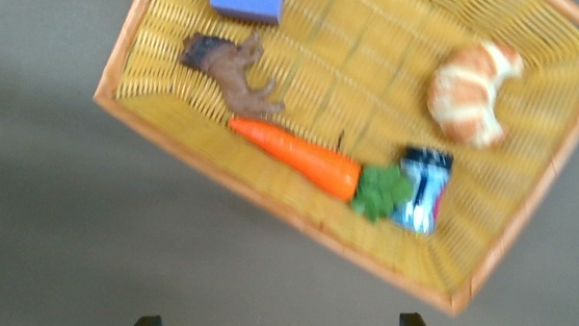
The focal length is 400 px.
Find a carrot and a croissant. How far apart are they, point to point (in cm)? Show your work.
Carrot: at (300, 159), depth ≈ 39.1 cm
Croissant: at (474, 94), depth ≈ 36.0 cm
Difference in the image plane ≈ 16.7 cm
Depth difference = 39.1 − 36.0 = 3.1 cm
Distance = √(difference in the image plane² + depth difference²) = √(16.7² + 3.1²) = 17.0 cm
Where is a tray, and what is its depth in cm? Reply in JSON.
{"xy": [141, 47], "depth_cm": 34.9}
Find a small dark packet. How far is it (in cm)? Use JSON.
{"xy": [422, 190], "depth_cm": 37.5}
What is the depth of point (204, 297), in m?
0.423
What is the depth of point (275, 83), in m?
0.400
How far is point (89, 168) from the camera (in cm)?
40.8
